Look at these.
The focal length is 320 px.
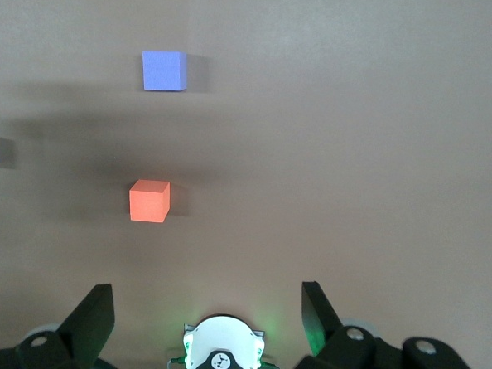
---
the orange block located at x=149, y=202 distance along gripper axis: 425 millimeters
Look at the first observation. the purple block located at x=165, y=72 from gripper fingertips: 423 millimeters
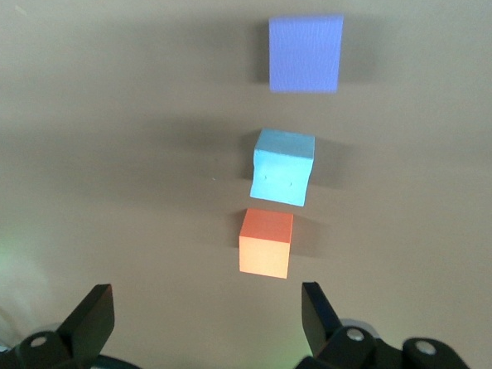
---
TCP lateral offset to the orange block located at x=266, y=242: 58 millimeters right
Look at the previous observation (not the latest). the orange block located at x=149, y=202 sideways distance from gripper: 131 millimeters left
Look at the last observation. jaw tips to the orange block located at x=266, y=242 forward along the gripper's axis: 221 millimeters
